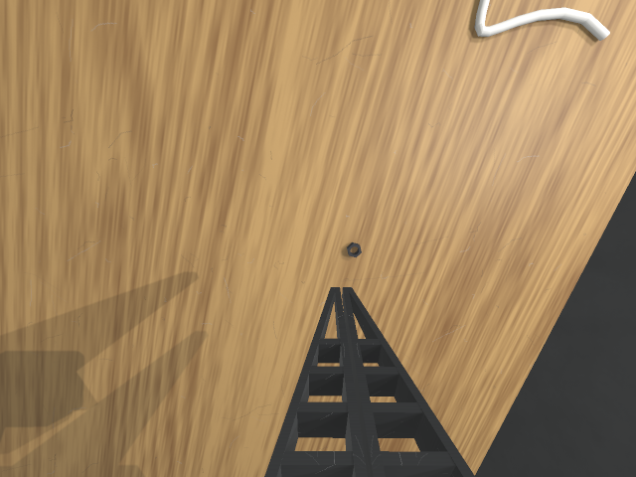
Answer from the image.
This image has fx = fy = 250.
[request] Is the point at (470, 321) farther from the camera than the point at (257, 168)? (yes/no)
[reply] Yes.
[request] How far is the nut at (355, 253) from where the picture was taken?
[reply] 0.19 m.
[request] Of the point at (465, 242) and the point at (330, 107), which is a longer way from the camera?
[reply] The point at (465, 242).
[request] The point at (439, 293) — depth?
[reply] 0.20 m.
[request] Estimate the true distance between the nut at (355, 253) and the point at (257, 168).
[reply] 0.09 m.
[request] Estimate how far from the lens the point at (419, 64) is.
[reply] 0.17 m.
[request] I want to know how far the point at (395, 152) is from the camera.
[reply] 0.18 m.
